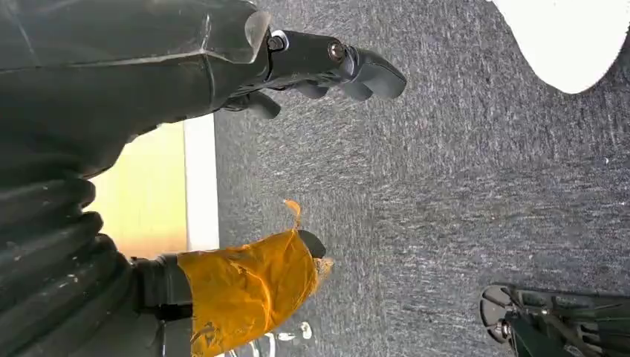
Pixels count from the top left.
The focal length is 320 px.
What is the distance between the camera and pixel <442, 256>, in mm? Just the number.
582
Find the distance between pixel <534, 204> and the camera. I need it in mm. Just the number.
473
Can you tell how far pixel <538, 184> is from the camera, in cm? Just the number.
46.8
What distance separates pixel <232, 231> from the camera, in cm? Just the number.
116.2
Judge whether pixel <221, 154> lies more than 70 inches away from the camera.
no
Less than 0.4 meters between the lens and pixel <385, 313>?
no
